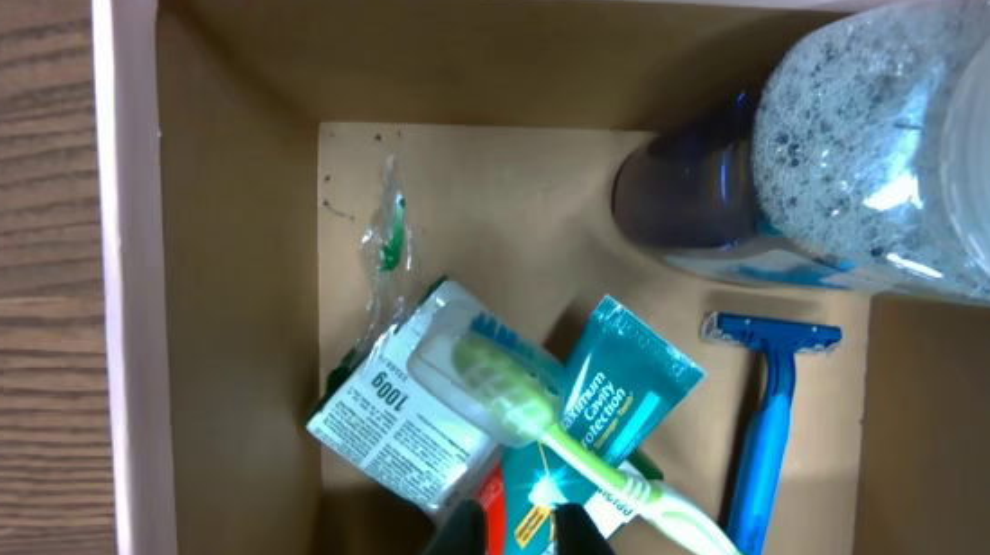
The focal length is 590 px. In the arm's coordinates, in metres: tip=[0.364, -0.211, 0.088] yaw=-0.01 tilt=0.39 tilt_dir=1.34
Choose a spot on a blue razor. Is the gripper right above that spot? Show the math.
Blue razor: pixel (778, 337)
Spot straight below the gripper: (502, 443)
Error right in the picture ≈ 0.087 m
Error up in the picture ≈ 0.023 m
Picture right, in the arm's axes = (cos(yaw), sin(yaw)) = (cos(-0.01), sin(-0.01)) = (1.000, -0.010)
Picture up, in the arm's axes = (-sin(yaw), cos(yaw)) = (0.010, 1.000)
Move = error right · picture right + error up · picture up = 0.087 · (1.000, -0.010) + 0.023 · (0.010, 1.000) = (0.087, 0.022) m
Goal = tip + move = (0.364, -0.211) + (0.087, 0.022) = (0.451, -0.189) m
Length of the move = √(0.087² + 0.022²) = 0.090 m
Lined up (within 0.02 m)? 0.090 ≥ 0.02, so no
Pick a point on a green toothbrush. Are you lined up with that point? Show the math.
Green toothbrush: pixel (513, 404)
Spot straight below the gripper: (502, 443)
Error right in the picture ≈ 0.002 m
Error up in the picture ≈ 0.010 m
Picture right, in the arm's axes = (cos(yaw), sin(yaw)) = (cos(-0.01), sin(-0.01)) = (1.000, -0.010)
Picture up, in the arm's axes = (-sin(yaw), cos(yaw)) = (0.010, 1.000)
Move = error right · picture right + error up · picture up = 0.002 · (1.000, -0.010) + 0.010 · (0.010, 1.000) = (0.002, 0.010) m
Goal = tip + move = (0.364, -0.211) + (0.002, 0.010) = (0.366, -0.201) m
Length of the move = √(0.002² + 0.010²) = 0.010 m
Lined up (within 0.02 m)? 0.010 < 0.02, so yes
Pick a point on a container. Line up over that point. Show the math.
Container: pixel (267, 90)
Spot straight below the gripper: (502, 443)
Error right in the picture ≈ -0.055 m
Error up in the picture ≈ 0.082 m
Picture right, in the arm's axes = (cos(yaw), sin(yaw)) = (cos(-0.01), sin(-0.01)) = (1.000, -0.010)
Picture up, in the arm's axes = (-sin(yaw), cos(yaw)) = (0.010, 1.000)
Move = error right · picture right + error up · picture up = -0.055 · (1.000, -0.010) + 0.082 · (0.010, 1.000) = (-0.054, 0.083) m
Goal = tip + move = (0.364, -0.211) + (-0.054, 0.083) = (0.310, -0.128) m
Length of the move = √((-0.054)² + 0.083²) = 0.099 m
Lined up before the move (within 0.02 m)? 0.099 ≥ 0.02, so no
